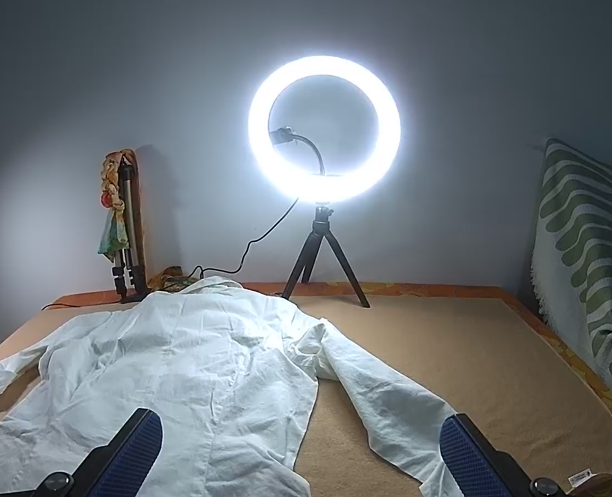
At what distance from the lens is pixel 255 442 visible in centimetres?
29.6

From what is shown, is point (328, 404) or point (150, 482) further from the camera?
point (328, 404)

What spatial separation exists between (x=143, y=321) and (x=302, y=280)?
0.362 metres

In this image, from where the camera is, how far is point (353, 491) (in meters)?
0.249

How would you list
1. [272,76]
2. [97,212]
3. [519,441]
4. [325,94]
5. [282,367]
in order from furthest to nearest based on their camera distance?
[97,212] → [325,94] → [272,76] → [282,367] → [519,441]

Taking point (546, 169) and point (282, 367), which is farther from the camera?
point (546, 169)

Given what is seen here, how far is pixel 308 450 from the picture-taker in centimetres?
30.2

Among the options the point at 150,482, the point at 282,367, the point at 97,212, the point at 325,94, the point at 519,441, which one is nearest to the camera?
the point at 150,482

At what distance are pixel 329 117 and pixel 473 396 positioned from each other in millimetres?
536

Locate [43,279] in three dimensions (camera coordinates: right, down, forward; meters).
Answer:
(-0.768, 0.051, 0.772)

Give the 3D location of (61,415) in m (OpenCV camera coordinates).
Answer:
(-0.318, 0.198, 0.309)

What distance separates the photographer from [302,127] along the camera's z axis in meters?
0.627

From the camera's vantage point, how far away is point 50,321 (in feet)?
2.019

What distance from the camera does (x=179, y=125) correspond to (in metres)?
0.666

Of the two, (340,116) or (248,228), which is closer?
(340,116)

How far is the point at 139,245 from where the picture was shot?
27.35 inches

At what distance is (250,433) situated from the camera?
311mm

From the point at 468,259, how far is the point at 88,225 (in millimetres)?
940

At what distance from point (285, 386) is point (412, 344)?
229 millimetres

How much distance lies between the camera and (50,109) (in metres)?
0.633

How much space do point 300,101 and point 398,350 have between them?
483 mm

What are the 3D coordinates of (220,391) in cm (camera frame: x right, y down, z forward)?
(-10.7, 17.5, 38.3)

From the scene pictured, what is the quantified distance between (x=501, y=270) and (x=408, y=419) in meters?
0.593
